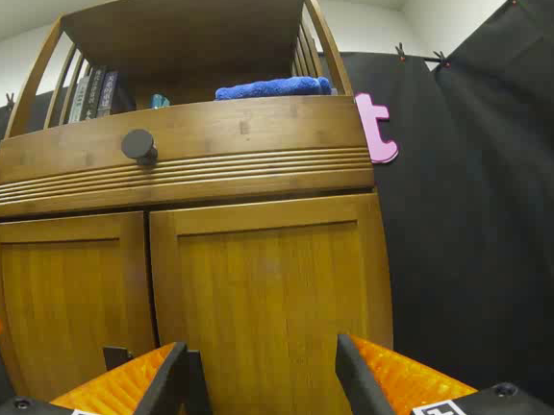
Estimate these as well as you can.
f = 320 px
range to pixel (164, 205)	362 millimeters
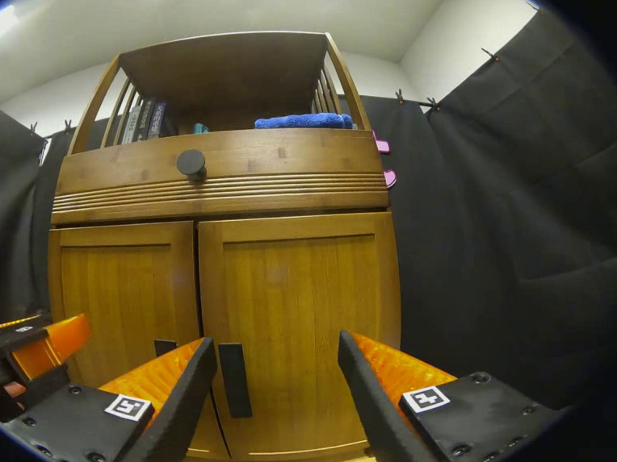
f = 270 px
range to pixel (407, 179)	1031 millimeters
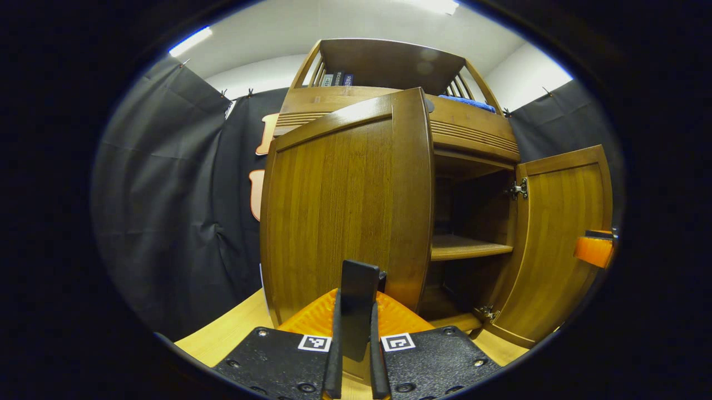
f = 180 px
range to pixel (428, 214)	124 millimeters
